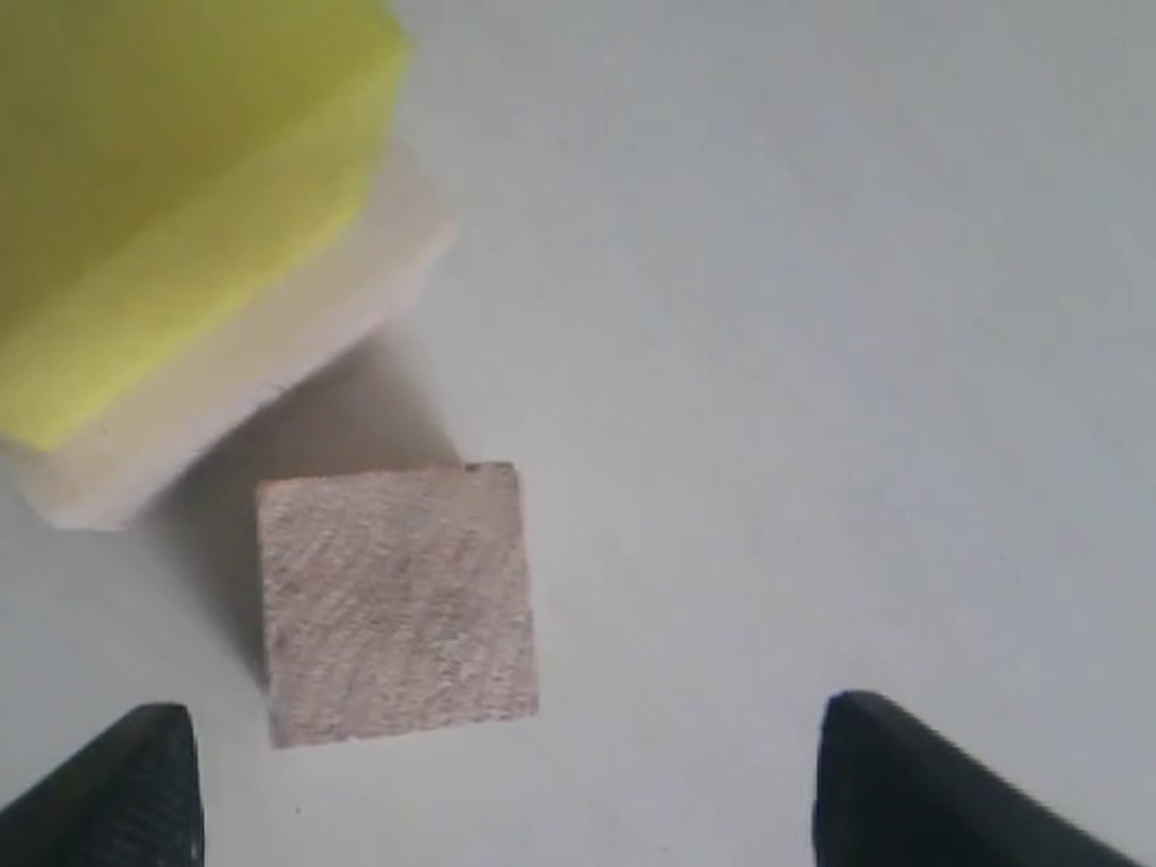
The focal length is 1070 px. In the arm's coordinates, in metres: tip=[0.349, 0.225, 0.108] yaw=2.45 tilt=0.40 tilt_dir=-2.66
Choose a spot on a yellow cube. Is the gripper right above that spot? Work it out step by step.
Yellow cube: at (53, 185)
Going straight down, the gripper lands at: (427, 666)
Offset right in the image ≈ -0.048 m
Offset up in the image ≈ 0.061 m
Image right, in the arm's axes = (cos(yaw), sin(yaw)) = (cos(2.45), sin(2.45)) = (-0.770, 0.638)
Image up, in the arm's axes = (-sin(yaw), cos(yaw)) = (-0.638, -0.770)
Move = offset right × image right + offset up × image up = -0.048 × (-0.770, 0.638) + 0.061 × (-0.638, -0.770) = (-0.002, -0.078) m
Goal = tip + move = (0.349, 0.225) + (-0.002, -0.078) = (0.347, 0.147) m
Distance to move = √((-0.002)² + (-0.078)²) = 0.078 m
Lined up (within 0.02 m)? 0.078 ≥ 0.02, so no
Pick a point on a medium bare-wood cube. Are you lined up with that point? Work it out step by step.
Medium bare-wood cube: at (396, 570)
Going straight down, the gripper lands at: (427, 666)
Offset right in the image ≈ -0.007 m
Offset up in the image ≈ 0.018 m
Image right, in the arm's axes = (cos(yaw), sin(yaw)) = (cos(2.45), sin(2.45)) = (-0.770, 0.638)
Image up, in the arm's axes = (-sin(yaw), cos(yaw)) = (-0.638, -0.770)
Move = offset right × image right + offset up × image up = -0.007 × (-0.770, 0.638) + 0.018 × (-0.638, -0.770) = (-0.006, -0.018) m
Goal = tip + move = (0.349, 0.225) + (-0.006, -0.018) = (0.343, 0.207) m
Distance to move = √((-0.006)² + (-0.018)²) = 0.019 m
Lined up (within 0.02 m)? 0.019 < 0.02, so yes
